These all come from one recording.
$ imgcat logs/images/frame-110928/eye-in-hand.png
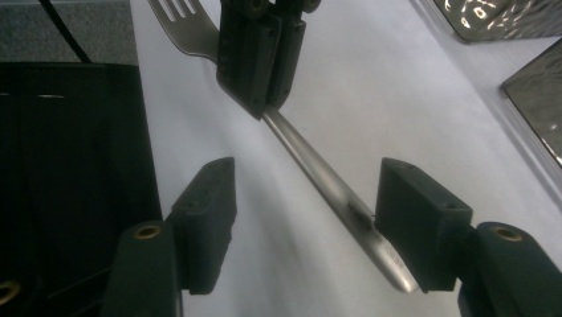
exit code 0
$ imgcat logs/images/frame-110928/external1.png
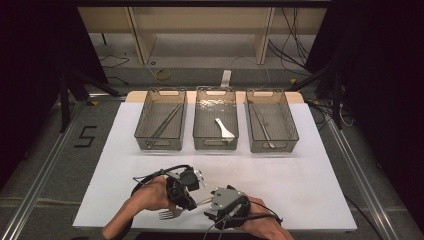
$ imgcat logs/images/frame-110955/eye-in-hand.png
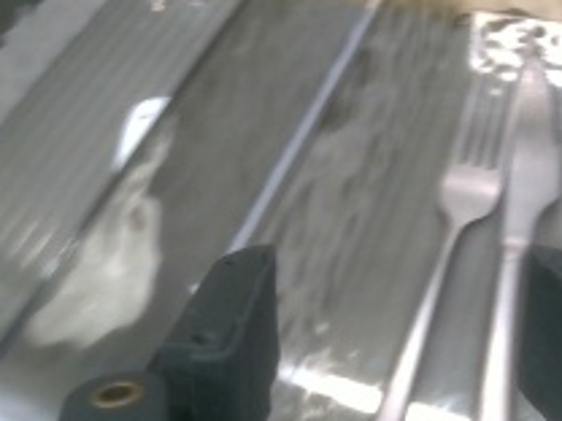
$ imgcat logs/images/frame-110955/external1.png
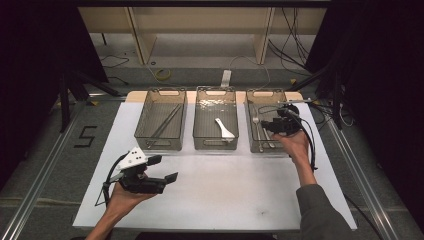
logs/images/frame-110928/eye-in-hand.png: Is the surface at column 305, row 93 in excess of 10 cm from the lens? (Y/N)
Y.
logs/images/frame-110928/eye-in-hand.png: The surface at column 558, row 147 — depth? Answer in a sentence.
I'd say 20.6 cm.
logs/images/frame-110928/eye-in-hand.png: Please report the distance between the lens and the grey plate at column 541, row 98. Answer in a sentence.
That's 20.9 cm.
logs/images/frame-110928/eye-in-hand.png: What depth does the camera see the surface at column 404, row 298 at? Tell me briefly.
14.7 cm or so.
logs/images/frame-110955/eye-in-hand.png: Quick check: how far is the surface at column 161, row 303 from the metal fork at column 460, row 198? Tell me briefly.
Just about 12.2 cm.
